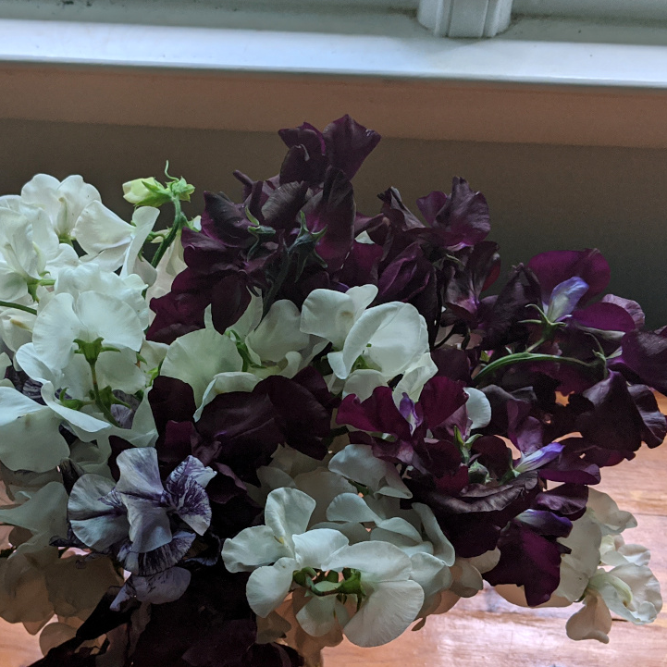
* **the sweet pea flower at column 144, row 522 depth estimate (cm):** 35.5
* **width of the sweet pea flower at column 144, row 522 (cm):** 4.8
* **the bouquet of sweet peas at column 261, row 428 depth (from camera) (cm):** 36.9
